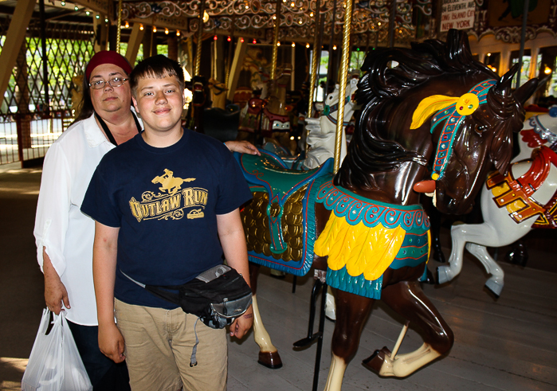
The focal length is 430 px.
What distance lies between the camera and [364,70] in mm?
1859

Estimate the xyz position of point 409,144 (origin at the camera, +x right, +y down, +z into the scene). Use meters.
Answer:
(0.52, -0.20, 1.72)

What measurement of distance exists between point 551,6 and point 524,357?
5250mm

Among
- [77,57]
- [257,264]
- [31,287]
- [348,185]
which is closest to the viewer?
[348,185]

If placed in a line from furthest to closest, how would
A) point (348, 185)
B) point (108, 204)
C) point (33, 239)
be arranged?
point (33, 239), point (348, 185), point (108, 204)

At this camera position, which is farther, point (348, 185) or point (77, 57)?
point (77, 57)

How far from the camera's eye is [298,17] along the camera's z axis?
8.47m

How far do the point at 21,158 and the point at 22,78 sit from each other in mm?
5835

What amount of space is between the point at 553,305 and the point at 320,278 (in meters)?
2.55

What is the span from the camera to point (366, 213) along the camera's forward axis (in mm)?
1774

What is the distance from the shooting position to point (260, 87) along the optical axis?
854 cm

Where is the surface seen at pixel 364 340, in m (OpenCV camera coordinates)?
(0.58, 0.98, 2.92)

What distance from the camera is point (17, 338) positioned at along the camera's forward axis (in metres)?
2.79

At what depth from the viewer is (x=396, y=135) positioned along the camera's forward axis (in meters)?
1.74

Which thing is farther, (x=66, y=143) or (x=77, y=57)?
(x=77, y=57)

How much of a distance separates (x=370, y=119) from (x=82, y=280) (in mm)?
1329

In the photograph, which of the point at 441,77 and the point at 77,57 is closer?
the point at 441,77

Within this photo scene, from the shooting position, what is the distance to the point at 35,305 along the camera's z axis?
3291mm

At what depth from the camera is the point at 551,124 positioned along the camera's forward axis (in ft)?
12.6

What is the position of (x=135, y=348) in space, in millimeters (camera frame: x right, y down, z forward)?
(-487, 520, 1468)

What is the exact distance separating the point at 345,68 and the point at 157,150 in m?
1.18

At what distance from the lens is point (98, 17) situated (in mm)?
7859

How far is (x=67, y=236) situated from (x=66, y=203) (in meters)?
0.15
